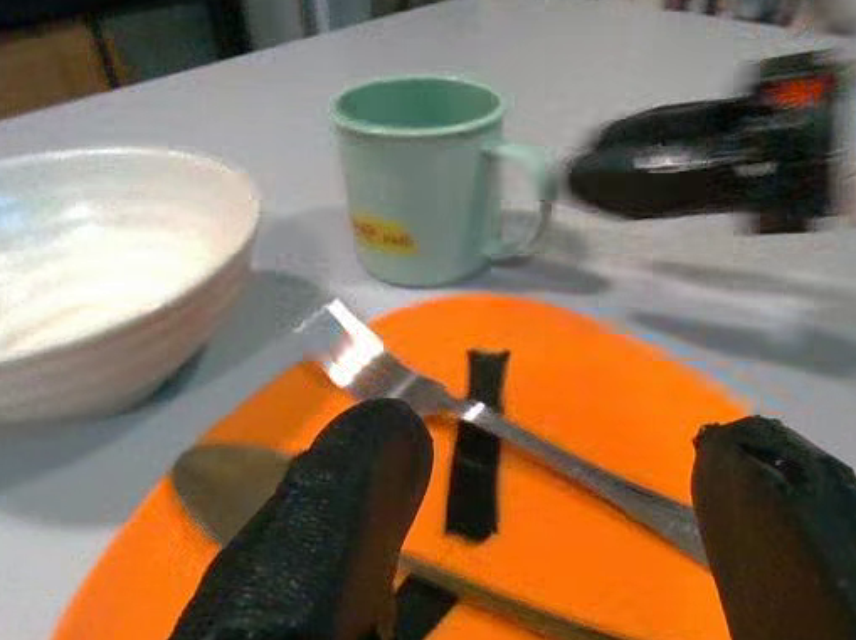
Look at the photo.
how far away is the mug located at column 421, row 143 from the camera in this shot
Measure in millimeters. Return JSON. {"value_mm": 293}
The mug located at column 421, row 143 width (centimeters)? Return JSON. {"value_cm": 9.5}
